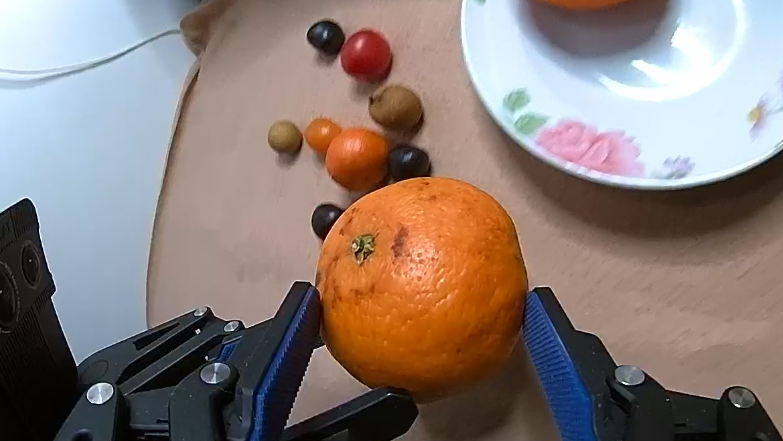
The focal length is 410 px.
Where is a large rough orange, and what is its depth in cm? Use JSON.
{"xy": [422, 283], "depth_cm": 10.5}
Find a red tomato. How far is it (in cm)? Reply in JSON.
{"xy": [365, 53], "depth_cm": 24.3}
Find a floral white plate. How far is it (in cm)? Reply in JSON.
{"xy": [717, 79], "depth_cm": 13.5}
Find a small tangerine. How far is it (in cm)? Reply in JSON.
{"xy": [356, 159], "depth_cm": 22.2}
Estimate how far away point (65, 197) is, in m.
0.34
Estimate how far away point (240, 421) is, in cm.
6.4
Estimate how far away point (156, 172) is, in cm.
43.3
